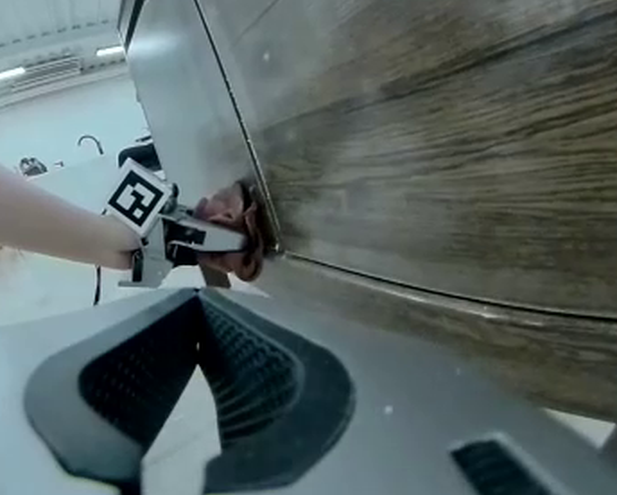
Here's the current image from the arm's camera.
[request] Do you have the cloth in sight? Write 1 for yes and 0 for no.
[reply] 1
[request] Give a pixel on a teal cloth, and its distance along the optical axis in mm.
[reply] Can't see any teal cloth
